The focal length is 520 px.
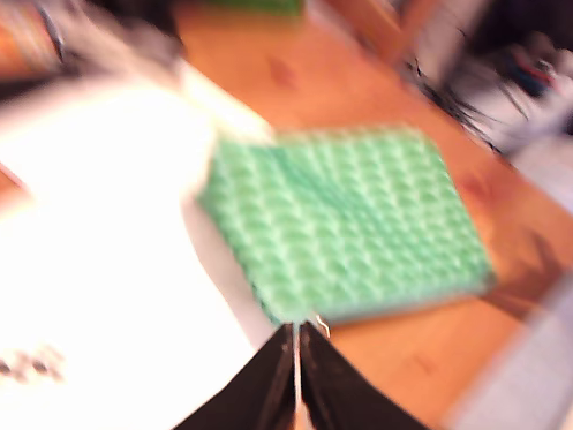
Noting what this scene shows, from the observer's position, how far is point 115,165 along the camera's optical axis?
1.087ft

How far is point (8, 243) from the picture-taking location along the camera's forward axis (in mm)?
267

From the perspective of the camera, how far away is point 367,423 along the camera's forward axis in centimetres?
8.3

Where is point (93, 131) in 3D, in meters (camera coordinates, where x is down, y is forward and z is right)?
(-0.054, 0.342, -0.126)

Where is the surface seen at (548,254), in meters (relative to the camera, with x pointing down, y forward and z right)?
(0.036, 0.486, 0.241)

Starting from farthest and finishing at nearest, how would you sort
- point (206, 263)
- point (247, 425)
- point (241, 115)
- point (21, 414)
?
point (241, 115), point (206, 263), point (21, 414), point (247, 425)

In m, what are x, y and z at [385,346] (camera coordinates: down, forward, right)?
(0.084, 0.333, 0.063)

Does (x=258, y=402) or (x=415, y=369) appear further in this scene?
(x=415, y=369)

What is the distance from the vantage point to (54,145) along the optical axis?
1.048 feet

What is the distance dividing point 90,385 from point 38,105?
0.19 meters

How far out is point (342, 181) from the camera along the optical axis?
370mm

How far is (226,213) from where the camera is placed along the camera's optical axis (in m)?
0.30

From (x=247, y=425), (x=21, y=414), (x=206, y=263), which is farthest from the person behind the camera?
(x=206, y=263)

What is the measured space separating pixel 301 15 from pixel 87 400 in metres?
0.47

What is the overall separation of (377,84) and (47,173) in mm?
359

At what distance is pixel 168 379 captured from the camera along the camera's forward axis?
0.26m

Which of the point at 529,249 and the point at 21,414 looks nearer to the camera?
the point at 21,414

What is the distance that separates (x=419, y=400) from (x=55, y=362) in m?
0.21

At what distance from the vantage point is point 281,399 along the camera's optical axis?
0.10m

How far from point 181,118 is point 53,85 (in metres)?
0.09

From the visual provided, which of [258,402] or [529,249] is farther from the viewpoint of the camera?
[529,249]

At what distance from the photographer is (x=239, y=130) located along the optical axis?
1.340 feet

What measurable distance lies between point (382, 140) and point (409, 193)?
4.7cm
